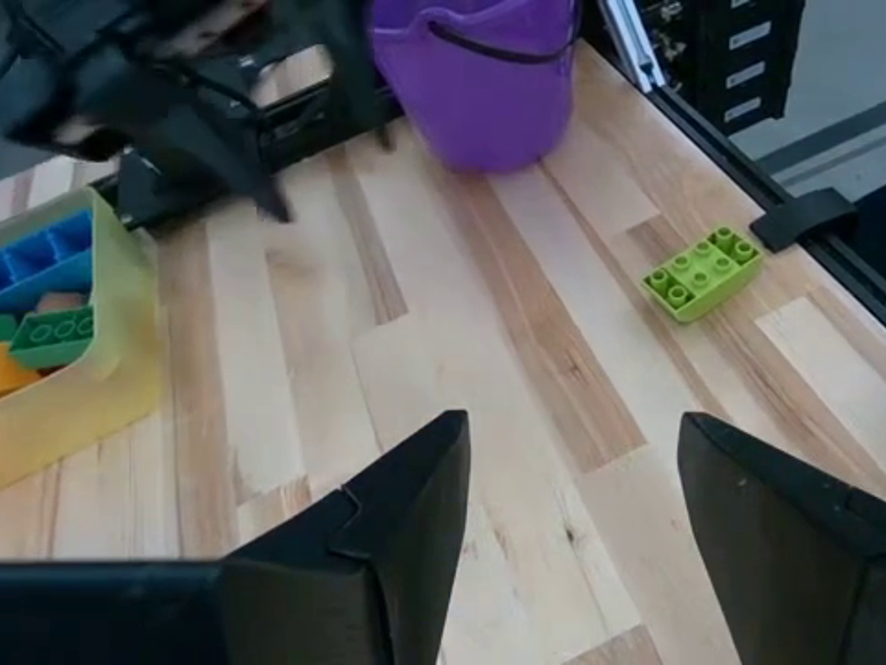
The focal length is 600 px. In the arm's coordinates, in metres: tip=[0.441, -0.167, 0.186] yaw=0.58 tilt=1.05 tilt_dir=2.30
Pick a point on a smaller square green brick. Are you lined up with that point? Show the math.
Smaller square green brick: pixel (700, 278)
Where the gripper would land if lowered vertically: (659, 656)
Gap right in the picture ≈ 0.050 m
Gap up in the picture ≈ 0.185 m
Picture right, in the arm's axes = (cos(yaw), sin(yaw)) = (cos(0.58), sin(0.58)) = (0.836, 0.548)
Picture up, in the arm's axes = (-sin(yaw), cos(yaw)) = (-0.548, 0.836)
Move = gap right · picture right + gap up · picture up = 0.050 · (0.836, 0.548) + 0.185 · (-0.548, 0.836) = (-0.060, 0.182) m
Target = tip + move = (0.441, -0.167) + (-0.060, 0.182) = (0.381, 0.015) m
Length of the move = √((-0.060)² + 0.182²) = 0.192 m
Lined up (within 0.02 m)? 0.192 ≥ 0.02, so no
